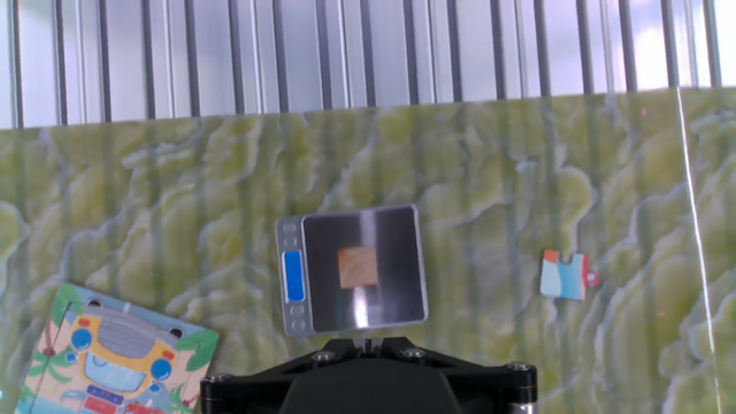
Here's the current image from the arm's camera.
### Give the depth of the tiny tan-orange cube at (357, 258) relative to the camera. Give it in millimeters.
431 millimeters

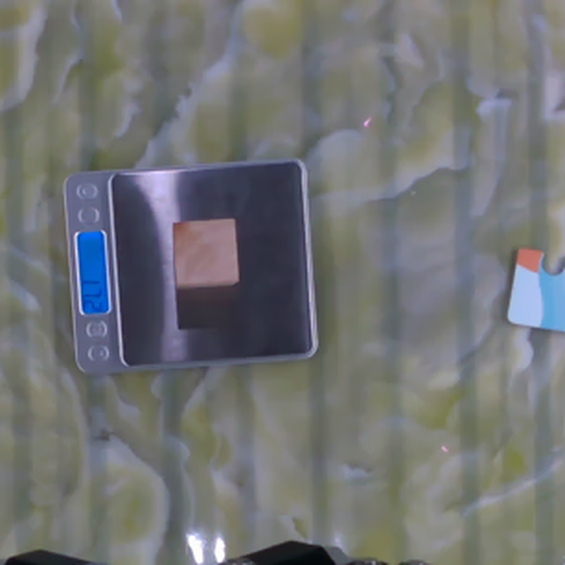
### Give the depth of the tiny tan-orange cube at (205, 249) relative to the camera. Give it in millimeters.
406 millimeters

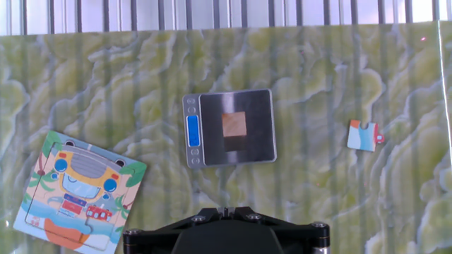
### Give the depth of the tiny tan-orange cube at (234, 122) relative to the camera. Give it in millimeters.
423 millimeters

